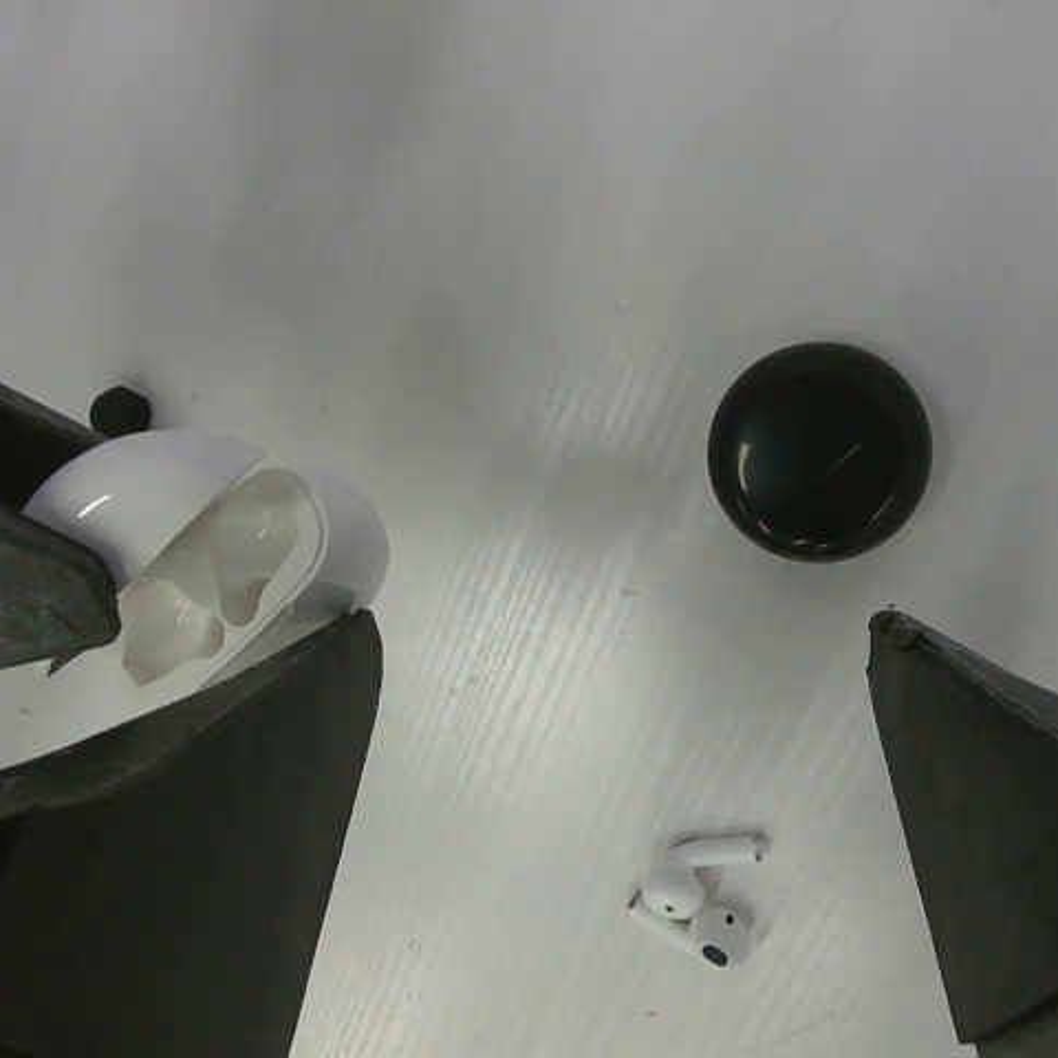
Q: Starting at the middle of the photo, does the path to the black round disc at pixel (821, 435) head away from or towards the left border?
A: Away from
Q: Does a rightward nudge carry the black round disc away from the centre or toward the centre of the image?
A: Away from the centre
